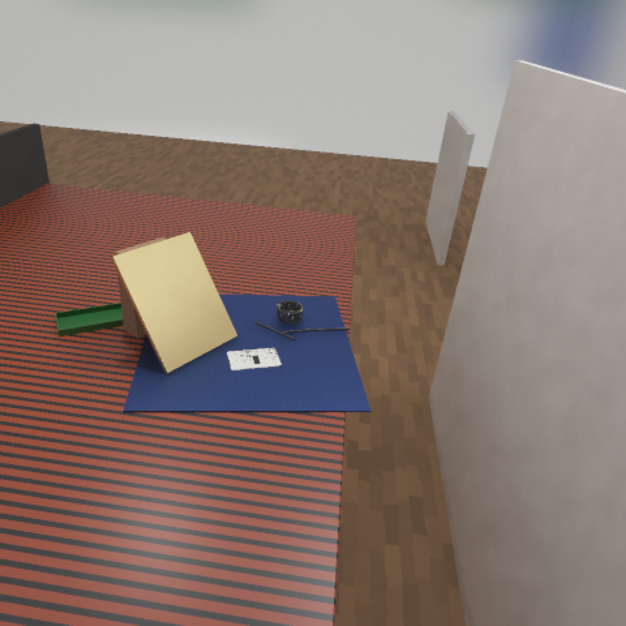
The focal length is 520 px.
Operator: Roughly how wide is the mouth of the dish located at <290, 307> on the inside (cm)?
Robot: 4.4 centimeters
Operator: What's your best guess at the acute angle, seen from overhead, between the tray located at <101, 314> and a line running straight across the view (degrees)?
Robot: 28 deg
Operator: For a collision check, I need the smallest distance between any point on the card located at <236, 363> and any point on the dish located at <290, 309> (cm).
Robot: 9.0 centimeters
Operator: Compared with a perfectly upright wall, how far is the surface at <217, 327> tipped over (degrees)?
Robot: 37 deg
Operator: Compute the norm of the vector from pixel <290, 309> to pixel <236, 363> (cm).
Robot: 20.5 centimeters
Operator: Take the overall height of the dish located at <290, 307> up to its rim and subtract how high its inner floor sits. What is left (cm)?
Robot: 1.8 centimeters
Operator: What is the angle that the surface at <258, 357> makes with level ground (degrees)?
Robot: 0 deg
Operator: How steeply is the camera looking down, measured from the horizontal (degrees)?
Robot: 30 deg
